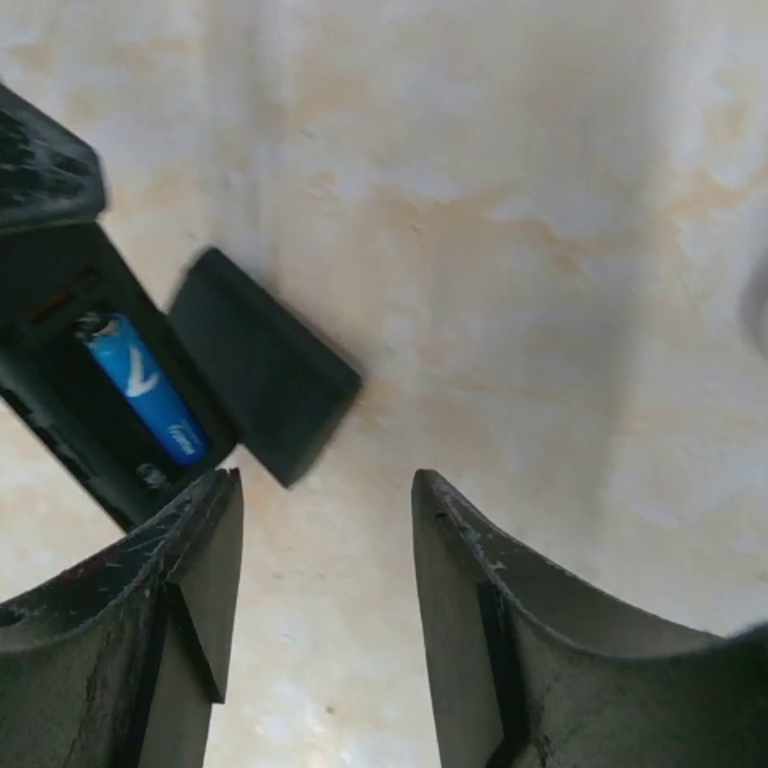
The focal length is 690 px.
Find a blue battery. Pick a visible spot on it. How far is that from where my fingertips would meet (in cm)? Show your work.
Where the fingertips would meet: pixel (322, 484), depth: about 14.9 cm
Blue battery: pixel (108, 335), depth: about 15.1 cm
Ahead = object depth - fingertip depth = 15.1 - 14.9 = 0.2 cm
Right of the fingertips: about -4.7 cm
Down from the fingertips: about -3.2 cm
Straight-line distance = sqrt(ahead^2 + right^2 + down^2) = sqrt(0.2^2 + (-4.7)^2 + (-3.2)^2) = 5.7 cm
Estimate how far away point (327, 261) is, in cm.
18.2
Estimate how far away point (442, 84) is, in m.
0.16
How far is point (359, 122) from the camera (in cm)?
17.2
